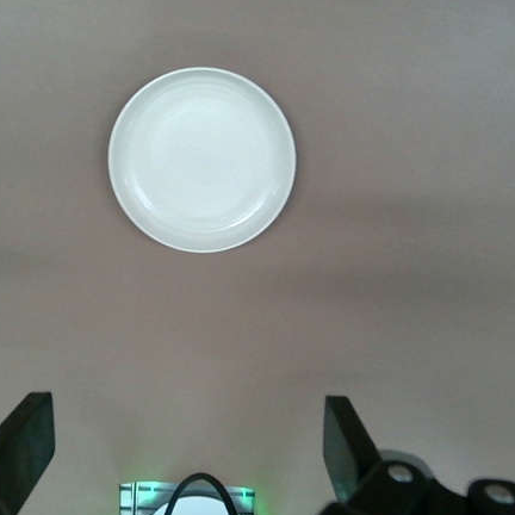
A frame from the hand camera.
With the gripper opened to 35 cm, will the beige plate seen at x=203, y=159 fit between the fingers? Yes.
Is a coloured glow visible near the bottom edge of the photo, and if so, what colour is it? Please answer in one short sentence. Yes, there is a green glow near the bottom edge.
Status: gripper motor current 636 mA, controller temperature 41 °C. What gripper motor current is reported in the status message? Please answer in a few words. 636 mA
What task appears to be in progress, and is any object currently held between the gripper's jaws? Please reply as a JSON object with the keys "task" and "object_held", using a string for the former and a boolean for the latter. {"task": "possibly approaching a plate, although the exact task is unclear", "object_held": false}
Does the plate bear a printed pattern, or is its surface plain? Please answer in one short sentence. The surface of the plate is plain, with no printed pattern visible.
